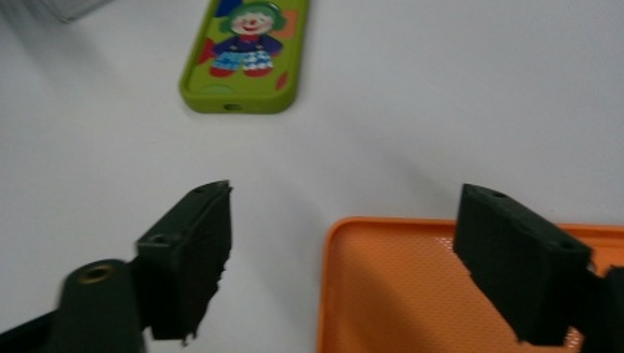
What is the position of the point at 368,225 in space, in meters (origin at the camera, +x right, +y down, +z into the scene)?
(0.028, 0.024, 0.158)

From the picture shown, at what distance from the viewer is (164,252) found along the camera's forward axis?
6.2 centimetres

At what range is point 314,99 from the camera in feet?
0.663

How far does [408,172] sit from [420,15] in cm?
12.8

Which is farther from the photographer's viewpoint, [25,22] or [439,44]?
[25,22]

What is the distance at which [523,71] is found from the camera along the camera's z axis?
194mm

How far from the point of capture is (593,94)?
7.12 inches

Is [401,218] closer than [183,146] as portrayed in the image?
Yes

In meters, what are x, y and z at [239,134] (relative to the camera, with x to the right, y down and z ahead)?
(-0.044, -0.026, 0.196)

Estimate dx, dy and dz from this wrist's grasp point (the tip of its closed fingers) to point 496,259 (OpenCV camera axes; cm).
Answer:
(3.7, 1.2, -3.3)

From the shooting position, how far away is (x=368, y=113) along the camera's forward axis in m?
0.192

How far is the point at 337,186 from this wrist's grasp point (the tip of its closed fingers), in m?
0.061

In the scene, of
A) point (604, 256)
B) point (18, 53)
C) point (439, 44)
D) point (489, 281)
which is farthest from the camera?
point (18, 53)

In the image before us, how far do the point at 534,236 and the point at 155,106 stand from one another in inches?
8.69

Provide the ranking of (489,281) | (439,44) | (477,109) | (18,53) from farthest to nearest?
(18,53) > (439,44) > (477,109) > (489,281)

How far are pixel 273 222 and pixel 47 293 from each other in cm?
12.2

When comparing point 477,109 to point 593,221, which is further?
point 477,109

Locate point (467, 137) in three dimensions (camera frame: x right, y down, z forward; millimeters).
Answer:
(87, -22, 178)

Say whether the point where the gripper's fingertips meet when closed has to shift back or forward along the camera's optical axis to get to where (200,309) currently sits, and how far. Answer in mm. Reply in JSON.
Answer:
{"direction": "back", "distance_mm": 38}

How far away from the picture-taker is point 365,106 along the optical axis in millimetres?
195

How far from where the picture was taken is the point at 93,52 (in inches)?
9.76

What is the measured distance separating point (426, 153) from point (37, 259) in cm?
22.2

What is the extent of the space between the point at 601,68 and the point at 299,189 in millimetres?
192

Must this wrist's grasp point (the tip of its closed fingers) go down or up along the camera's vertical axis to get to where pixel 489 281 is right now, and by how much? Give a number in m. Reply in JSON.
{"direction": "down", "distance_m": 0.019}

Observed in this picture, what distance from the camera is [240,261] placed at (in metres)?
0.161

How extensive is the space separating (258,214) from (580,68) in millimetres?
209

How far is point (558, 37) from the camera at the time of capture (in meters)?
0.202
